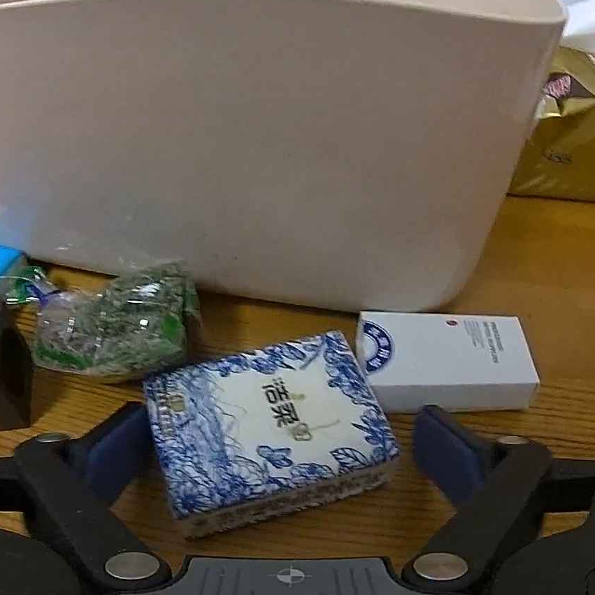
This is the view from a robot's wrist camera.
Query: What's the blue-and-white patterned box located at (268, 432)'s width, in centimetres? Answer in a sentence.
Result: In reality, the blue-and-white patterned box located at (268, 432) is 6.3 cm wide.
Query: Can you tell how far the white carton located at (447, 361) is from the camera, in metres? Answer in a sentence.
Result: The camera is separated from the white carton located at (447, 361) by 0.164 m.
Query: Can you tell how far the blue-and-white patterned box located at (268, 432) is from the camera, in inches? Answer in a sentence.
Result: In camera coordinates, the blue-and-white patterned box located at (268, 432) has a depth of 5.4 in.
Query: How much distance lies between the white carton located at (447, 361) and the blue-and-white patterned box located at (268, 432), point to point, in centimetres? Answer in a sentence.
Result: Measured point to point, the white carton located at (447, 361) and the blue-and-white patterned box located at (268, 432) are 6.5 cm apart.
